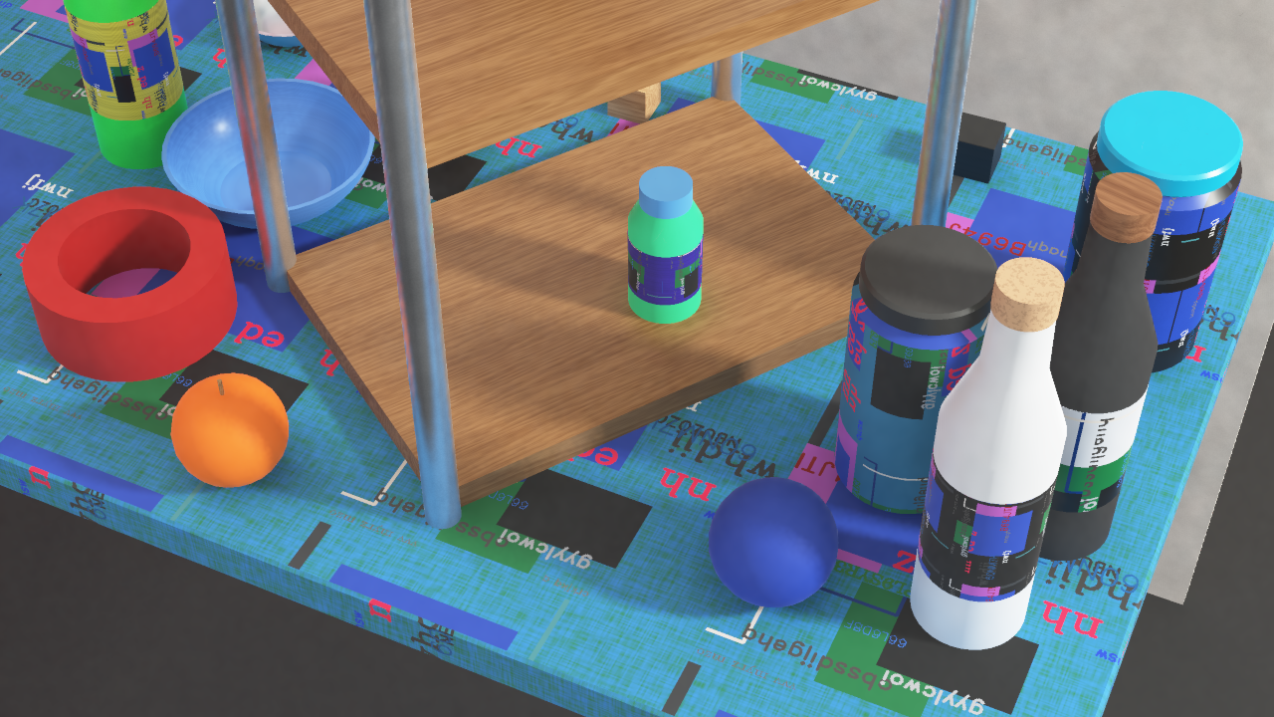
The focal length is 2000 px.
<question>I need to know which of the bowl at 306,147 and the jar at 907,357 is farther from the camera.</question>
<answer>the bowl</answer>
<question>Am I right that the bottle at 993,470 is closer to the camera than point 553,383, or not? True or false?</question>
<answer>true</answer>
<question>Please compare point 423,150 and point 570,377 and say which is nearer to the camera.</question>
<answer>point 423,150</answer>
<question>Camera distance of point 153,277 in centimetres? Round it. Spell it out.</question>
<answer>one hundred twenty-one centimetres</answer>
